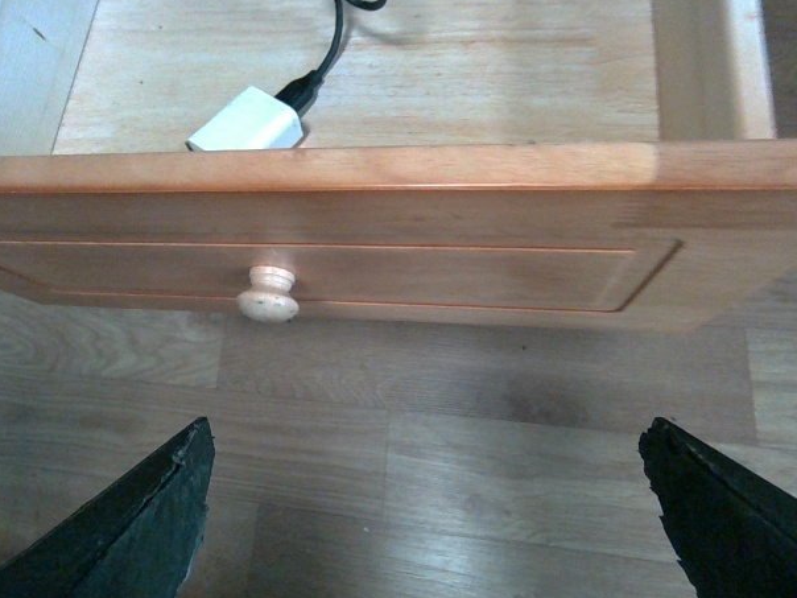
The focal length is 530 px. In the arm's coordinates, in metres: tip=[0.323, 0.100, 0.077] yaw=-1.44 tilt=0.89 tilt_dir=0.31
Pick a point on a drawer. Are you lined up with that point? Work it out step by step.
Drawer: pixel (552, 279)
Where the gripper would land if it went straight down: (474, 490)
Gap right in the image: about 0.040 m
Gap up in the image: about 0.066 m
Image right, in the arm's axes = (cos(yaw), sin(yaw)) = (cos(-1.44), sin(-1.44)) = (0.130, -0.991)
Image up, in the arm's axes = (-sin(yaw), cos(yaw)) = (0.991, 0.130)
Move = gap right * image right + gap up * image up = 0.040 * (0.130, -0.991) + 0.066 * (0.991, 0.130) = (0.071, -0.031) m
Goal = tip + move = (0.323, 0.100) + (0.071, -0.031) = (0.394, 0.069) m
Length of the move = sqrt(0.071^2 + (-0.031)^2) = 0.077 m
Lined up (within 0.02 m)? 0.077 >= 0.02, so no
